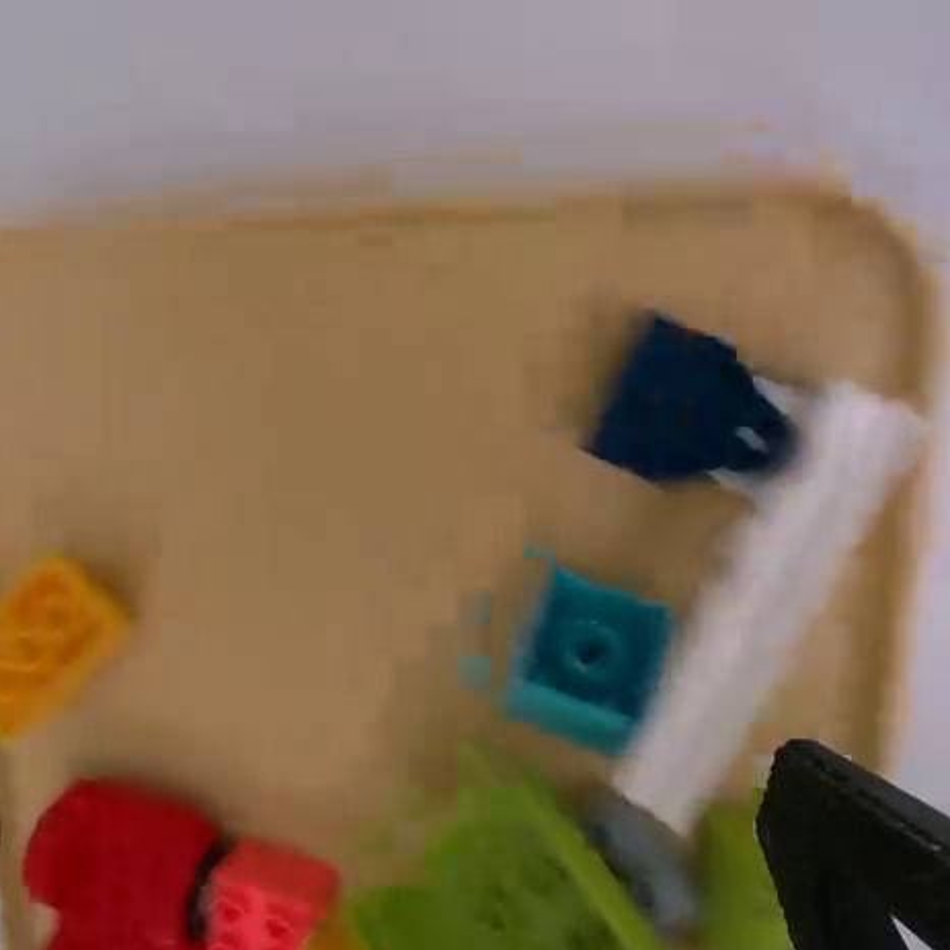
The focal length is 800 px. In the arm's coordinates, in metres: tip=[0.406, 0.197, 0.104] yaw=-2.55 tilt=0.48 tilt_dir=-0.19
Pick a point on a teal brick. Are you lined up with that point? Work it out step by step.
Teal brick: at (591, 657)
Where the gripper would land: (531, 591)
Error right in the picture ≈ 0.015 m
Error up in the picture ≈ -0.014 m
Picture right, in the arm's axes = (cos(yaw), sin(yaw)) = (cos(-2.55), sin(-2.55)) = (-0.830, -0.558)
Picture up, in the arm's axes = (-sin(yaw), cos(yaw)) = (0.558, -0.830)
Move = error right × picture right + error up × picture up = 0.015 × (-0.830, -0.558) + (-0.014) × (0.558, -0.830) = (-0.020, 0.003) m
New position = tip + move = (0.406, 0.197) + (-0.020, 0.003) = (0.386, 0.200) m
Length of the move = √((-0.020)² + 0.003²) = 0.02022 m
Lined up (within 0.02 m)? 0.02022 ≥ 0.02, so no
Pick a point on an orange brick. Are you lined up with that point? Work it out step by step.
Orange brick: at (40, 647)
Where the gripper would land: (531, 591)
Error right in the picture ≈ -0.150 m
Error up in the picture ≈ -0.030 m
Picture right, in the arm's axes = (cos(yaw), sin(yaw)) = (cos(-2.55), sin(-2.55)) = (-0.830, -0.558)
Picture up, in the arm's axes = (-sin(yaw), cos(yaw)) = (0.558, -0.830)
Move = error right × picture right + error up × picture up = -0.150 × (-0.830, -0.558) + (-0.030) × (0.558, -0.830) = (0.108, 0.109) m
New position = tip + move = (0.406, 0.197) + (0.108, 0.109) = (0.514, 0.306) m
Length of the move = √(0.108² + 0.109²) = 0.153 m
Lined up (within 0.02 m)? 0.153 ≥ 0.02, so no
